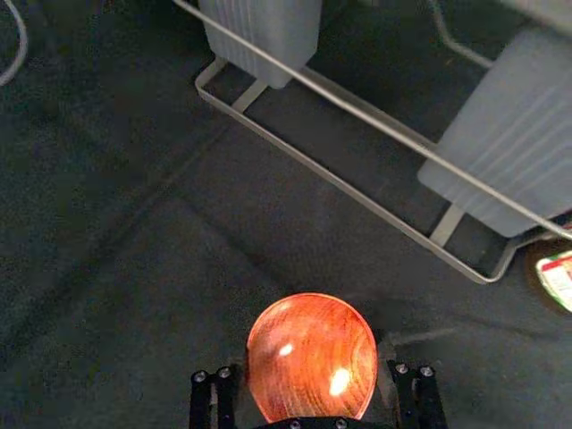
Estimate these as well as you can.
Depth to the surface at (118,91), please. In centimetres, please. 26.5
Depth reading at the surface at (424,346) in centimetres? 20.8
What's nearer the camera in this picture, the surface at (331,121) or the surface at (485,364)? surface at (485,364)
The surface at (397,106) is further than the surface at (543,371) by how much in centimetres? 5.7
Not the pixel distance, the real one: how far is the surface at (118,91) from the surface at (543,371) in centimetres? 33.8
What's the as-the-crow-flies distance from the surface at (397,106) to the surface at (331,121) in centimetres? 5.1
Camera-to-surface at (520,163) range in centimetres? 13.8
